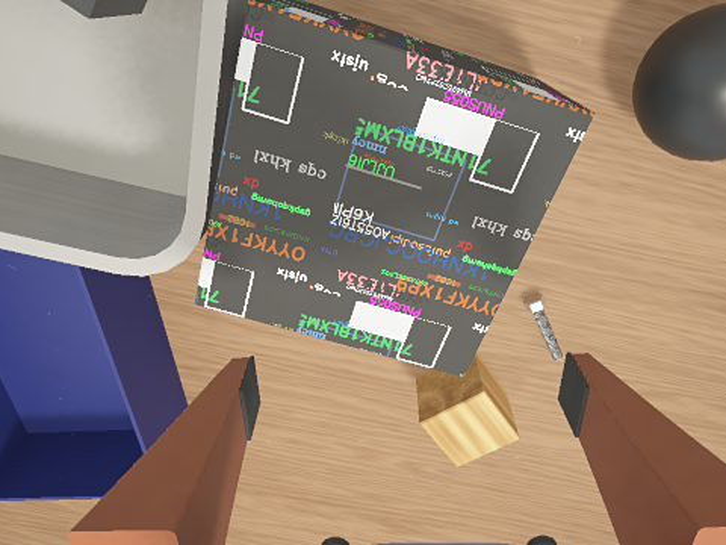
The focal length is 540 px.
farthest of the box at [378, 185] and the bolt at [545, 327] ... bolt
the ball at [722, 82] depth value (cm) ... 18.1
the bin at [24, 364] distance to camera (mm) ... 314
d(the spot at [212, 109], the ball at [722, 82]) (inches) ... 6.7
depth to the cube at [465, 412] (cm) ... 27.3
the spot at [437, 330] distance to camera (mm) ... 208
